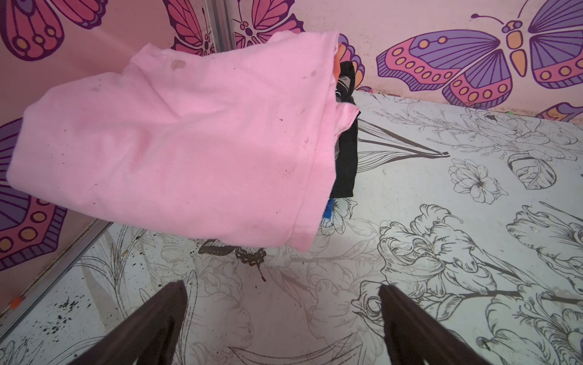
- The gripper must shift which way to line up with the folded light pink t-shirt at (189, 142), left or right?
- I'm going with left.
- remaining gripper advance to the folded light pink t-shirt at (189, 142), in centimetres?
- About 10 cm.
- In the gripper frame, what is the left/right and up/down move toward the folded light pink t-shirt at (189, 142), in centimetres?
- You'd move 7 cm left and 4 cm up.
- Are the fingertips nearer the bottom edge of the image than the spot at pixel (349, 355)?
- No.
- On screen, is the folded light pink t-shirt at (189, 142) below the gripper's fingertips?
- No.
